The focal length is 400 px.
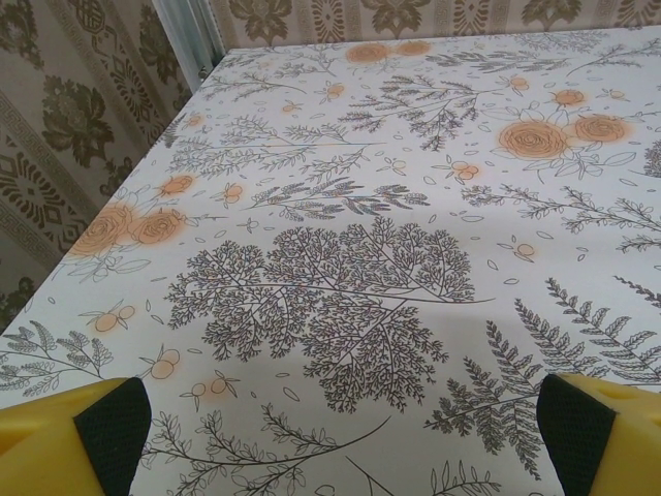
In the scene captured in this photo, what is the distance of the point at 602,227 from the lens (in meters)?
0.201

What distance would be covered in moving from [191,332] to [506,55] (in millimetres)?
316

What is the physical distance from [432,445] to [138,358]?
0.451 feet

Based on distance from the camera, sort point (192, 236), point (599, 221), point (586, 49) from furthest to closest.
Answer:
point (586, 49), point (192, 236), point (599, 221)

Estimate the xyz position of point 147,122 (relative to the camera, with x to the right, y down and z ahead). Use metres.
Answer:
(-0.185, -0.125, 0.396)

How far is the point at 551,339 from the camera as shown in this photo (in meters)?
0.168

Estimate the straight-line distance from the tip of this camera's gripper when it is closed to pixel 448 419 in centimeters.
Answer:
7.9

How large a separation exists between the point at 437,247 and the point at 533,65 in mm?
202

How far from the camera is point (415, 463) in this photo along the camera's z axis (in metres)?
0.145

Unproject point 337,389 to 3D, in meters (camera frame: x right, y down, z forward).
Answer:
(0.001, 0.058, 0.167)

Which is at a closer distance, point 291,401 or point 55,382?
point 291,401

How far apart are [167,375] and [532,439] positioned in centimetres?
15.3

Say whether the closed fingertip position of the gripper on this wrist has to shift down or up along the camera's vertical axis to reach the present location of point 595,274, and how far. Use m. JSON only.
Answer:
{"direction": "up", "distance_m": 0.022}

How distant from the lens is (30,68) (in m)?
0.283

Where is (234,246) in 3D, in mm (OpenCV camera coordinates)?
(-56, -1, 229)

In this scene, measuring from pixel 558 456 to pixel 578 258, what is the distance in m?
0.131

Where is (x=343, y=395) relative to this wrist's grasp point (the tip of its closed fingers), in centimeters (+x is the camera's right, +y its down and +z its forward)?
(0.2, 2.6, 7.1)

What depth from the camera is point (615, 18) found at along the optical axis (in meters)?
0.358

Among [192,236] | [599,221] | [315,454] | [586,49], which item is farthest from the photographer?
[586,49]

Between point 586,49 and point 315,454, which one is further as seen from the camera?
point 586,49

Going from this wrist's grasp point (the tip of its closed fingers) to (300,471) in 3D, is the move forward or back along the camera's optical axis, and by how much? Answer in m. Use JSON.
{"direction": "forward", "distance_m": 0.055}

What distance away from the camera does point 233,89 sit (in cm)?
35.5

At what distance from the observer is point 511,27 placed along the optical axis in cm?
38.2

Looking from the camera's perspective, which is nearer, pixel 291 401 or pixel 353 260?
pixel 291 401

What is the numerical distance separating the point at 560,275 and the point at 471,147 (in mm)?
106

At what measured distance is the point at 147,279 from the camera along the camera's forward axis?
0.222 meters

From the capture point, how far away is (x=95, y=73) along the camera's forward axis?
1.098 feet
